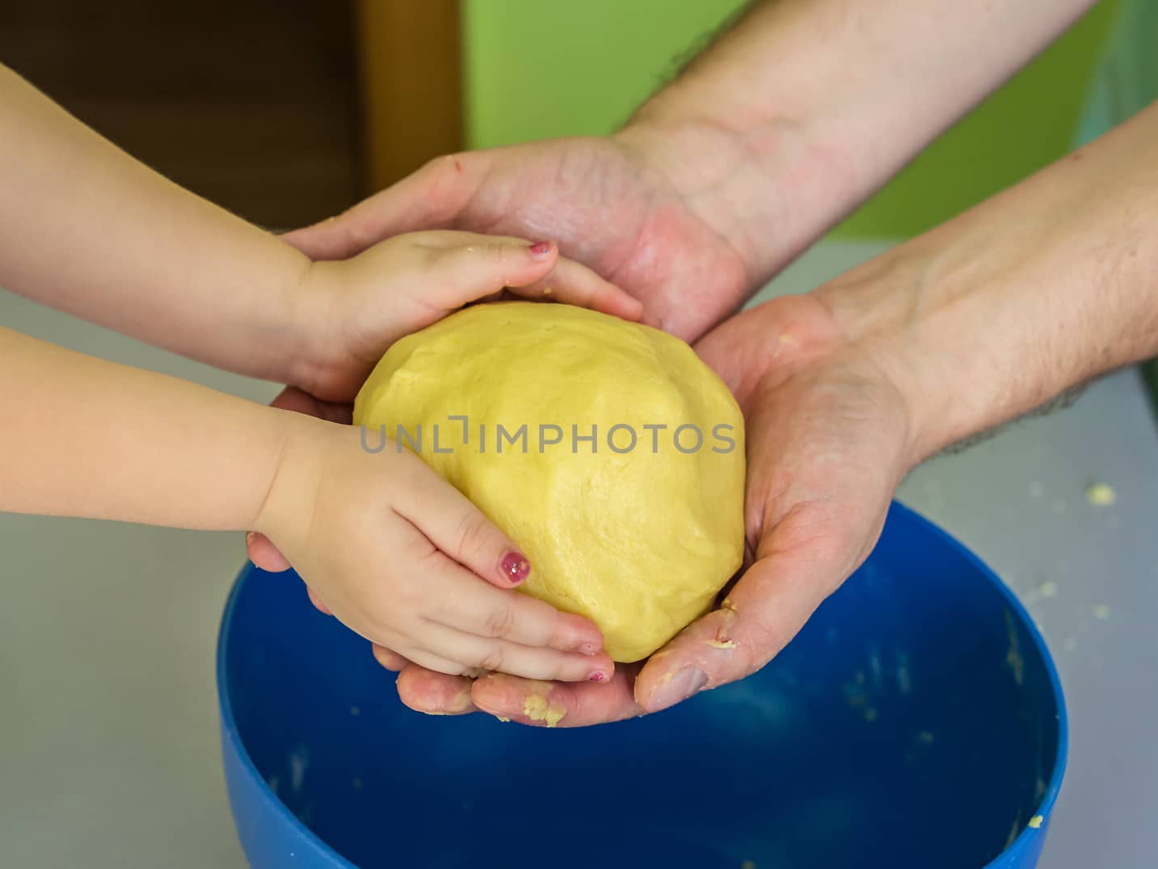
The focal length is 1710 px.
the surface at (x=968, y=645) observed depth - 0.572 metres
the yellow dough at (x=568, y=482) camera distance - 0.527 metres
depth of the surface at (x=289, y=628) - 0.571 metres
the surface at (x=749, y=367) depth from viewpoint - 0.636 metres
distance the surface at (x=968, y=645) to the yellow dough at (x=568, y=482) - 0.153 metres
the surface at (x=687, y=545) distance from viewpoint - 0.540 metres
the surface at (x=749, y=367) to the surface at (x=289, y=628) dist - 0.196 metres
